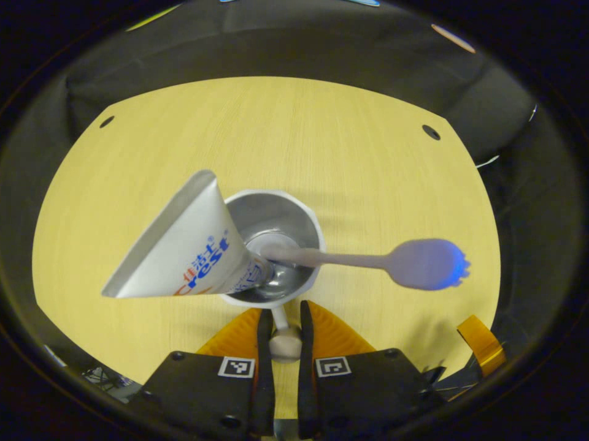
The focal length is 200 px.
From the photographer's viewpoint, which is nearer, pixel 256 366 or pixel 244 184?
pixel 256 366

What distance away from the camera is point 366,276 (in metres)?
0.228

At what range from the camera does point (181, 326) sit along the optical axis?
0.612 ft

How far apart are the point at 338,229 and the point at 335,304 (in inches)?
4.16

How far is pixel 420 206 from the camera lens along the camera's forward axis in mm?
270

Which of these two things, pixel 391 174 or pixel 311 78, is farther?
pixel 311 78

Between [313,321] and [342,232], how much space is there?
0.150 meters

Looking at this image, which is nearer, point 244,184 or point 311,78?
point 244,184

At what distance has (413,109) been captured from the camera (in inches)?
15.51

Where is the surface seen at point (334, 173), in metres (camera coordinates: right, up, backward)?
(0.058, 0.078, -0.276)

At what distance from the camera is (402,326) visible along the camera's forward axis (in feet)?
0.665

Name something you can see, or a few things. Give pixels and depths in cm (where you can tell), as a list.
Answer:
- white toothpaste tube (181, 251)
- white cup (308, 214)
- pale wooden desktop (286, 135): 29.8 cm
- toothbrush (384, 262)

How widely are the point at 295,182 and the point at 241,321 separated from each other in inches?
8.24

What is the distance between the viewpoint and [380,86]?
1.262 ft

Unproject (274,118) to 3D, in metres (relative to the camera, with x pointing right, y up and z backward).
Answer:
(-0.034, 0.212, -0.313)

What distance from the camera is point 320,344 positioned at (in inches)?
3.58

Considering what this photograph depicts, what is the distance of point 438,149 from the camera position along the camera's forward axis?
334 mm

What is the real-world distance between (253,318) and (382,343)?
7.73 inches
